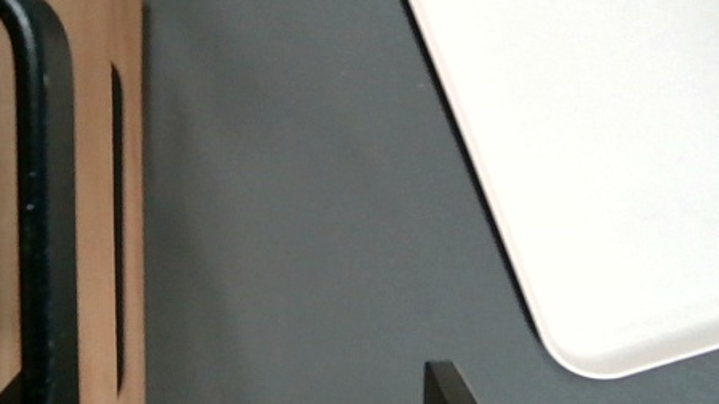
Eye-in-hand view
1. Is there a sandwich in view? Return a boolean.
False
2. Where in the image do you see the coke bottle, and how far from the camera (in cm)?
No coke bottle in view, so I can't say.
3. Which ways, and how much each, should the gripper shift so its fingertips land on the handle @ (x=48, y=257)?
3.6 centimetres left, 3.7 centimetres up, 2.5 centimetres back.
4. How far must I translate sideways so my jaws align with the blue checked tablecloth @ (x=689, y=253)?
I don't see a blue checked tablecloth.
